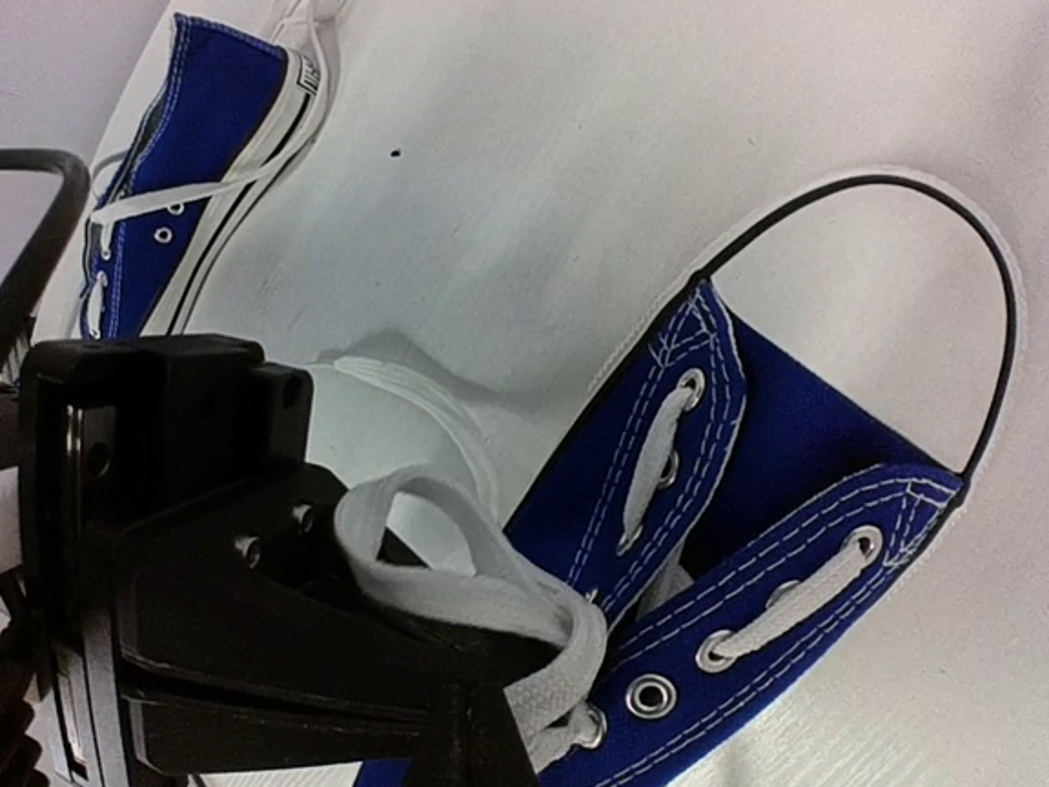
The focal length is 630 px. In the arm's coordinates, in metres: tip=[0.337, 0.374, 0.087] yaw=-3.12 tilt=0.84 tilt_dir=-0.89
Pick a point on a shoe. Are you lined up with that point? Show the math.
Shoe: at (784, 438)
Where the gripper would land if lowered vertically: (657, 610)
Gap right in the image ≈ 0.042 m
Gap up in the image ≈ 0.043 m
Image right, in the arm's axes = (cos(yaw), sin(yaw)) = (cos(-3.12), sin(-3.12)) = (-1.000, -0.022)
Image up, in the arm's axes = (-sin(yaw), cos(yaw)) = (0.022, -1.000)
Move = gap right × image right + gap up × image up = 0.042 × (-1.000, -0.022) + 0.043 × (0.022, -1.000) = (-0.041, -0.044) m
Target = tip + move = (0.337, 0.374) + (-0.041, -0.044) = (0.296, 0.330) m
Distance to move = √((-0.041)² + (-0.044)²) = 0.060 m
Lined up (within 0.02 m)? 0.060 ≥ 0.02, so no
